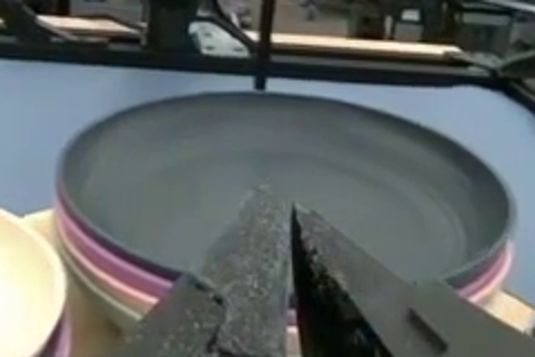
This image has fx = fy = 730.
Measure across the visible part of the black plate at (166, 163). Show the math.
Actual span ~ 18.5 cm
Edge pixels: (61, 178), (506, 195)
Apparent span = sqrt((506 - 61)**2 + (195 - 178)**2) = 445 px
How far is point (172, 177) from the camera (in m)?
0.337
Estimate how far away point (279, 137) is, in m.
0.372
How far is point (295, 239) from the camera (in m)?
0.089
